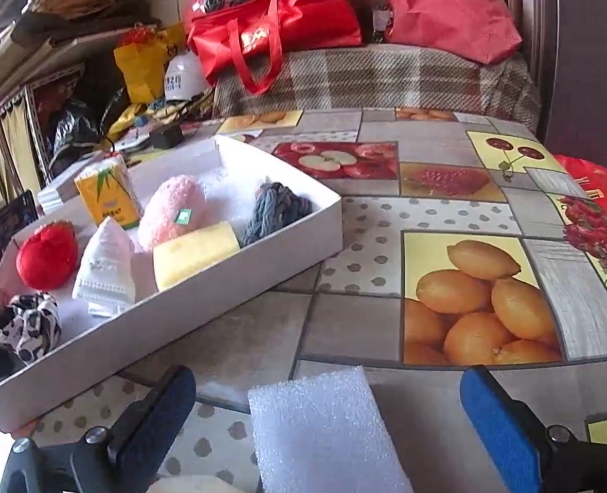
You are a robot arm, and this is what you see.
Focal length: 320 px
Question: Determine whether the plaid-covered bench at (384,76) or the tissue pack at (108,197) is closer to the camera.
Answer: The tissue pack

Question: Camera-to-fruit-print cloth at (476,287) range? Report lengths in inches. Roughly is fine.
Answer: 7 in

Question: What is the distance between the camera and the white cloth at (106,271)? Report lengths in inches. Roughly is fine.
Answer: 7 in

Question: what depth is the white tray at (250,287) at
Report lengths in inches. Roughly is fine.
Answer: 8 in

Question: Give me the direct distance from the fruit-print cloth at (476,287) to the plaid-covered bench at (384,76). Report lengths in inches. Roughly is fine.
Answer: 22 in

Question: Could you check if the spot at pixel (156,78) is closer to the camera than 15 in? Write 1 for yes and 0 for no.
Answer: 0

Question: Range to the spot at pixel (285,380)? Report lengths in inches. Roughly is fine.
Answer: 6 in

